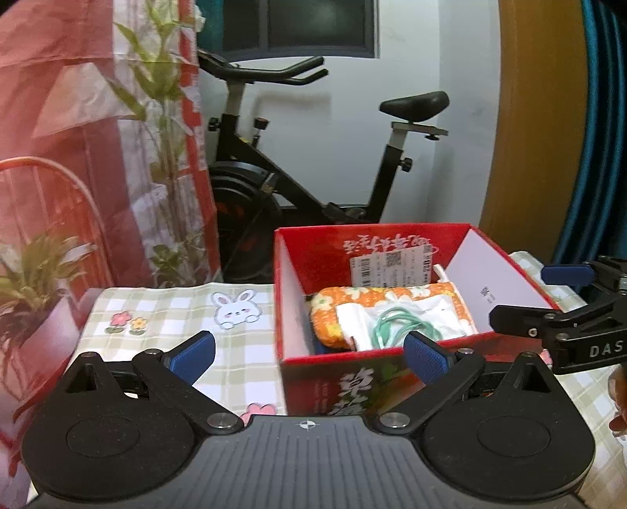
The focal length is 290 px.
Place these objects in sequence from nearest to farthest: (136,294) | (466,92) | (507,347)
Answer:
(507,347) → (136,294) → (466,92)

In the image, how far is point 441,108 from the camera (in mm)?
774

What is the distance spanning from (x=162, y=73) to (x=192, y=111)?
0.197 meters

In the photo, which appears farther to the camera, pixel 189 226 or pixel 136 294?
pixel 189 226

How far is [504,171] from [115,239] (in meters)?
0.953

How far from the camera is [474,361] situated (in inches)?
3.30

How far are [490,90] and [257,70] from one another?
69.5 cm

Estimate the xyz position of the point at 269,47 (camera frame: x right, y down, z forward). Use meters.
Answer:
(-0.188, -1.028, 1.099)

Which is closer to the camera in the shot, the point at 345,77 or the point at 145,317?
the point at 145,317

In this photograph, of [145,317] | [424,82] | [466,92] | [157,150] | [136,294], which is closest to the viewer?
[145,317]

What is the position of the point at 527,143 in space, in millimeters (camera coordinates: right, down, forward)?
(578, -320, 564)

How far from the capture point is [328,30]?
1.044 meters

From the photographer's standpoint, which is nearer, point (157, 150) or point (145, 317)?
point (145, 317)

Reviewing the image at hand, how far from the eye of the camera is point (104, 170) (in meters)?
0.453

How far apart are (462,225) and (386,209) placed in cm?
98.3

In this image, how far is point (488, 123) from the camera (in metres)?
0.704

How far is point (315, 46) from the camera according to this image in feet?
3.589

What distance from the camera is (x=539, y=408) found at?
0.168 feet

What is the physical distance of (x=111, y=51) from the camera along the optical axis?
36.7cm

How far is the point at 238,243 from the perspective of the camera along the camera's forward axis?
3.772 feet

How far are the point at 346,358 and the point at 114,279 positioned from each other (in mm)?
543

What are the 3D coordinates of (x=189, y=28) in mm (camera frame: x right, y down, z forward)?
(-356, -708, 607)

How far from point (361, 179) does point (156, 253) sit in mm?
943
